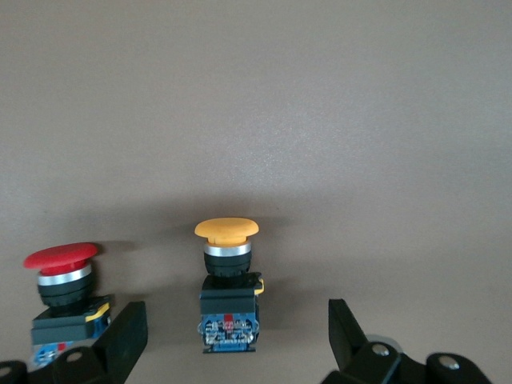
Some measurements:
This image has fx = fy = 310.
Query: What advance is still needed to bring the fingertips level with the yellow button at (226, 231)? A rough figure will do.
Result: 3 centimeters forward.
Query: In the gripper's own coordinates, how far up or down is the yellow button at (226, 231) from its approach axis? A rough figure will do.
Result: 3 centimeters up.
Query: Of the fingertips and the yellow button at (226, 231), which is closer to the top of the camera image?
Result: The yellow button at (226, 231).
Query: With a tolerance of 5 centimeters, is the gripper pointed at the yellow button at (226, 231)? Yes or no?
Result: Yes
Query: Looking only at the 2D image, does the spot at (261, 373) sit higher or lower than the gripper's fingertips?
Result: Lower.
